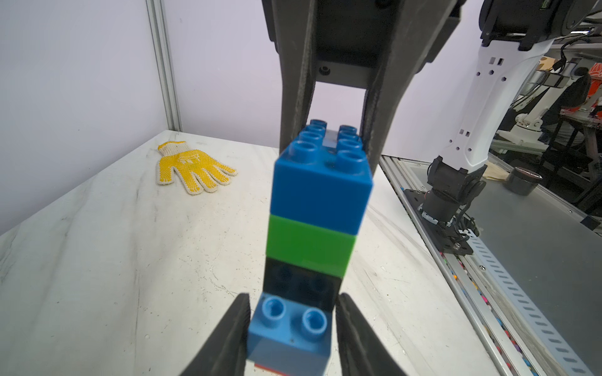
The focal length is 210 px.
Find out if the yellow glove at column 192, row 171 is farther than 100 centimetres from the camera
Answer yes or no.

no

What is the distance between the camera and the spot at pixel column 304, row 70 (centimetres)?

10

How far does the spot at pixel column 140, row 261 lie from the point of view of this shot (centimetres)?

31

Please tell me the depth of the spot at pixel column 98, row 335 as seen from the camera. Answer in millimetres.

237

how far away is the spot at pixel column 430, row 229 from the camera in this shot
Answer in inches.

18

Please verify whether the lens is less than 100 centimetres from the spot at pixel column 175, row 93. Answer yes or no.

yes

